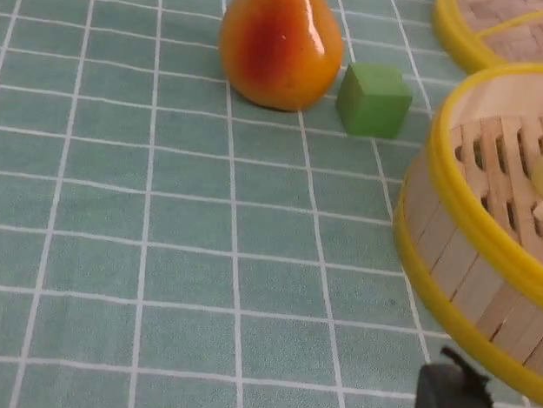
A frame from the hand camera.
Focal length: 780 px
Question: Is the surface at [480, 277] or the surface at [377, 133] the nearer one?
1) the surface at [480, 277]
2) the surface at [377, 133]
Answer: 1) the surface at [480, 277]

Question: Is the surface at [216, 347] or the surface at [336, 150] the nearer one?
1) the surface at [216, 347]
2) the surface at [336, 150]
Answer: 1) the surface at [216, 347]

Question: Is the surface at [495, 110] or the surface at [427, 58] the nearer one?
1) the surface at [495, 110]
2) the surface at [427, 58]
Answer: 1) the surface at [495, 110]

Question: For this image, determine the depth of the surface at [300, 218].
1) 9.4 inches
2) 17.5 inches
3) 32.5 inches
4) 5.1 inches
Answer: 2) 17.5 inches

